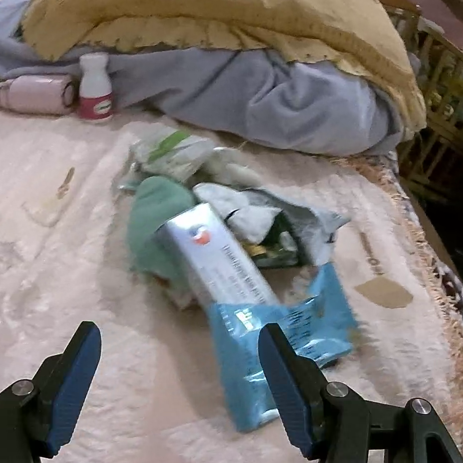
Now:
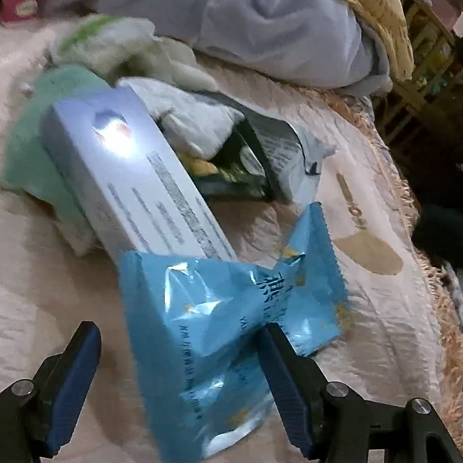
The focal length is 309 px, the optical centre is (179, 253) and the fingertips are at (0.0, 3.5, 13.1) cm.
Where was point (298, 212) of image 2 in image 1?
[318, 270]
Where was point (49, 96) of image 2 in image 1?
[152, 206]
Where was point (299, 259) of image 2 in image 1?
[314, 299]
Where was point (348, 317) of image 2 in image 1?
[359, 339]
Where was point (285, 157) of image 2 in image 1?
[310, 233]
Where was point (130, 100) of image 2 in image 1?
[208, 212]
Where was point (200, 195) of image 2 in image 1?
[256, 267]
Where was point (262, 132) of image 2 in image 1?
[295, 216]
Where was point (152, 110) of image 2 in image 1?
[220, 212]
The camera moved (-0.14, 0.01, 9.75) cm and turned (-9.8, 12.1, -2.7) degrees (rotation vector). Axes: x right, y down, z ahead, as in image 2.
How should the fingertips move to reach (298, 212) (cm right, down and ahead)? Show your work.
Match in image 1: (318, 270)
Lens distortion: too large to triangulate
Depth ~ 19.9 cm
Right of the camera ~ 8.2 cm
Down from the camera ~ -2.8 cm
From the fingertips = (right, down, depth) - fingertips = (8.2, -2.8, 19.9) - (0.0, 3.5, 13.1) = (8.2, -6.3, 6.8) cm
Would the fingertips close on that exact spot? no
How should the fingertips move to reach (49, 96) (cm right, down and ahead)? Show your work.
Match in image 1: (152, 206)
Lens distortion: too large to triangulate
Depth ~ 14.2 cm
Right of the camera ~ -7.1 cm
Down from the camera ~ -8.6 cm
From the fingertips = (right, down, depth) - fingertips = (-7.1, -8.6, 14.2) - (0.0, 3.5, 13.1) = (-7.1, -12.1, 1.1) cm
Would the fingertips close on that exact spot? no
